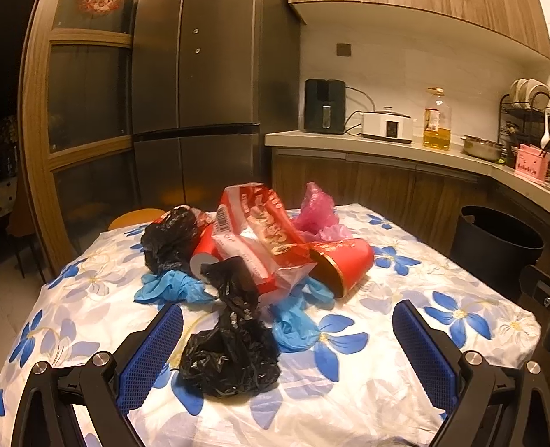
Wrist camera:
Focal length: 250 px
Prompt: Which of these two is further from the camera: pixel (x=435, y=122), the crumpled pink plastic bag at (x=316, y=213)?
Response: pixel (x=435, y=122)

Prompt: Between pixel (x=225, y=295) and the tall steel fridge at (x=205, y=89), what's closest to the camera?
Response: pixel (x=225, y=295)

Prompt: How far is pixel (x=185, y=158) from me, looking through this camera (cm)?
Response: around 107.0 centimetres

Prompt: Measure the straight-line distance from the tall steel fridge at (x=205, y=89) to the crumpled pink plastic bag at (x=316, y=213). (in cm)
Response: around 81.4 centimetres

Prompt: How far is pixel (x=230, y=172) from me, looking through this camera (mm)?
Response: around 1026 millimetres

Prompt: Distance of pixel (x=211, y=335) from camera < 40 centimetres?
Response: yes

